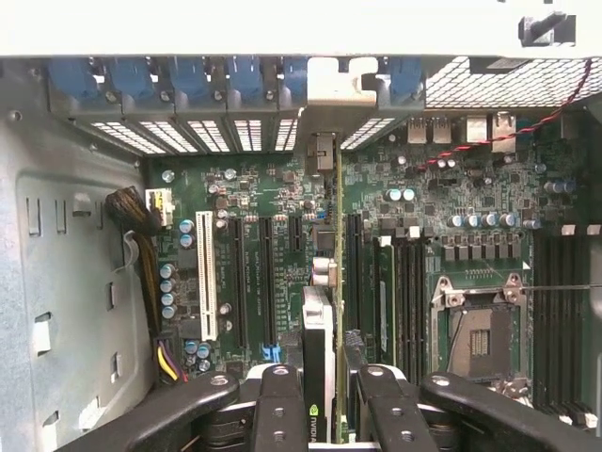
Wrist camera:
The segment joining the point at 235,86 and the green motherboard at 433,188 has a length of 180 millimeters.
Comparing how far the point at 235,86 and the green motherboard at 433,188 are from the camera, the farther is the green motherboard at 433,188.
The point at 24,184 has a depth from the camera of 128 millimeters.
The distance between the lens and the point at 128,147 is 205 millimeters.
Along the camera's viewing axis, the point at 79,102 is 141 millimeters out.
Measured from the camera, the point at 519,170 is 276 millimeters away.
